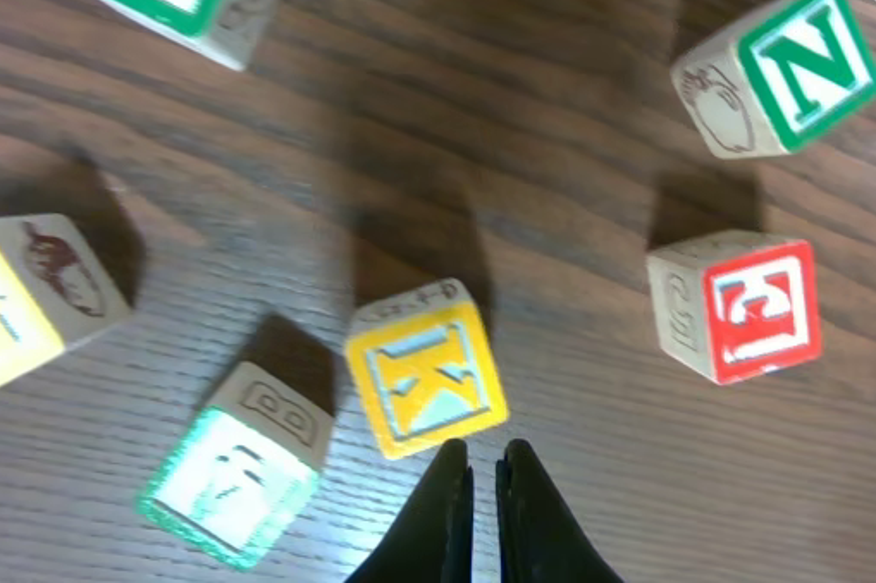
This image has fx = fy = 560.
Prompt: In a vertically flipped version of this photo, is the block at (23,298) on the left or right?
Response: Left

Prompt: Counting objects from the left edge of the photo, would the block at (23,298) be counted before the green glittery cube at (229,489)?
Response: Yes

